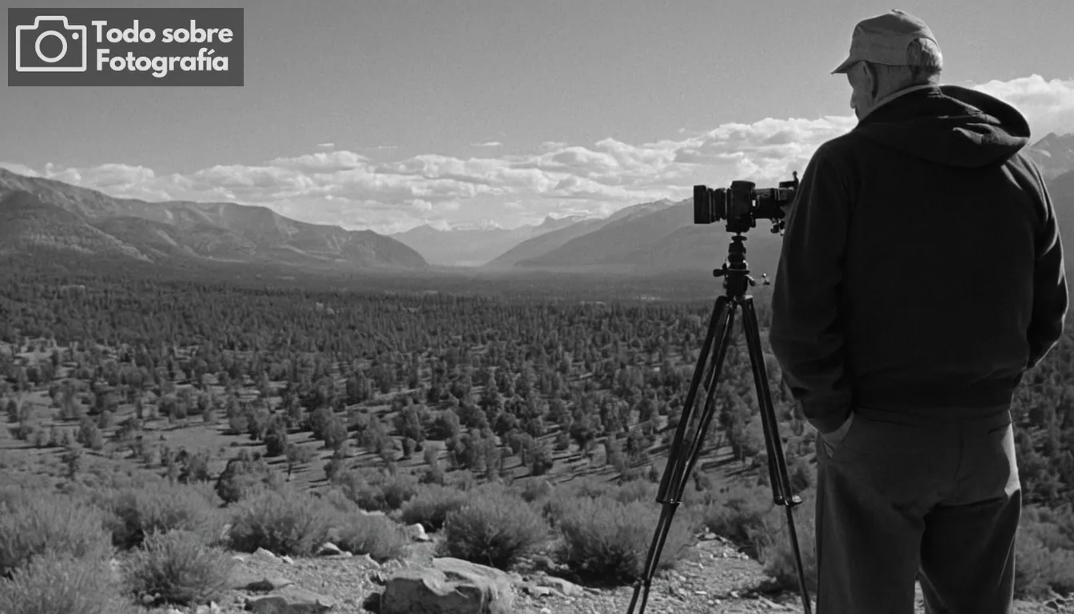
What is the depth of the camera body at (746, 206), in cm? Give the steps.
Edge pixels: (693, 211), (794, 198)
Actual size ≈ 35.5 cm
Size in pixels = √((794 - 693)² + (211 - 198)²) = 102 px
Focal length ≈ 850 px
Depth = focal length · actual size / size in pixels = 850 · 35.5 / 102 = 295.8 cm
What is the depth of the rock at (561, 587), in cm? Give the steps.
Edge pixels: (539, 576), (582, 594)
Actual size ≈ 28.4 cm
Size in pixels = √((582 - 539)² + (594 - 576)²) = 47 px
Depth = focal length · actual size / size in pixels = 850 · 28.4 / 47 = 513.6 cm
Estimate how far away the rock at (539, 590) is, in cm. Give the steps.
Edge pixels: (521, 588), (553, 593)
Actual size ≈ 19.3 cm
Size in pixels = √((553 - 521)² + (593 - 588)²) = 32 px
Depth = focal length · actual size / size in pixels = 850 · 19.3 / 32 = 512.7 cm
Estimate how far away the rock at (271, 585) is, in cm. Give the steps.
Edge pixels: (244, 590), (286, 578)
Actual size ≈ 24.1 cm
Size in pixels = √((286 - 244)² + (590 - 578)²) = 44 px
Depth = focal length · actual size / size in pixels = 850 · 24.1 / 44 = 465.6 cm
